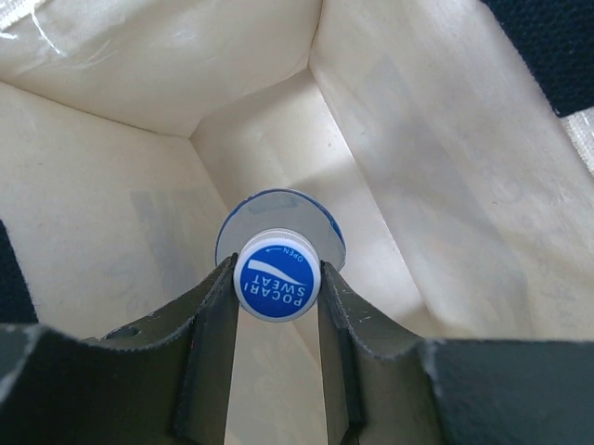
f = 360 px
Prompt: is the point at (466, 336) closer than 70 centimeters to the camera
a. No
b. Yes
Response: b. Yes

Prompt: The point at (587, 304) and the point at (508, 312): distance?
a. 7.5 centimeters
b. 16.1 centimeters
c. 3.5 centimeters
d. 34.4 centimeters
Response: a. 7.5 centimeters

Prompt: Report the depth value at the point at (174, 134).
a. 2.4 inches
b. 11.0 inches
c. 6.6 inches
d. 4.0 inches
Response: b. 11.0 inches

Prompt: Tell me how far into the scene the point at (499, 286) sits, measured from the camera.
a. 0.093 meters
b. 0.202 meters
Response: b. 0.202 meters

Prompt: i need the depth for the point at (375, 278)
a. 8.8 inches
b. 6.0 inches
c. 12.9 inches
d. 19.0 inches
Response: c. 12.9 inches

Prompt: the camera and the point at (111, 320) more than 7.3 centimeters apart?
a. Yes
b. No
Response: a. Yes

